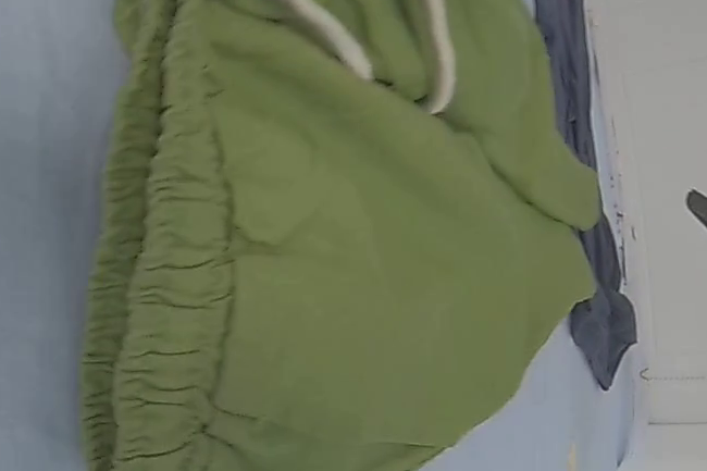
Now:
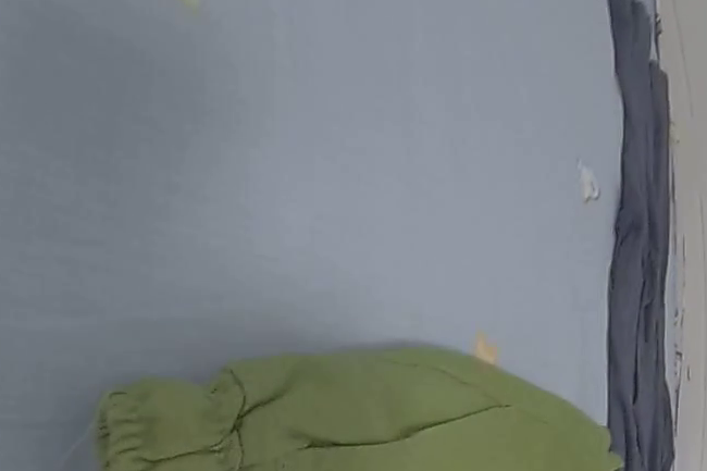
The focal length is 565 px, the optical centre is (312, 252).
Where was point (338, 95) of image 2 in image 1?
out of view
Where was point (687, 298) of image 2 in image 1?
[621, 167]
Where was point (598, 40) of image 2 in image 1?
out of view
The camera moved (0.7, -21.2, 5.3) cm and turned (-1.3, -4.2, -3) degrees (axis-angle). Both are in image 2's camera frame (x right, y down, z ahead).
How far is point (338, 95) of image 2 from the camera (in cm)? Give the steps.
Match in image 1: out of view, so can't triangulate
Depth by eye ≈ 19.3 cm
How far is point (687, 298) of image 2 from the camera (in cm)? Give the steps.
Match in image 1: (621, 167)
Lens distortion: too large to triangulate
Depth by eye ≈ 81.3 cm
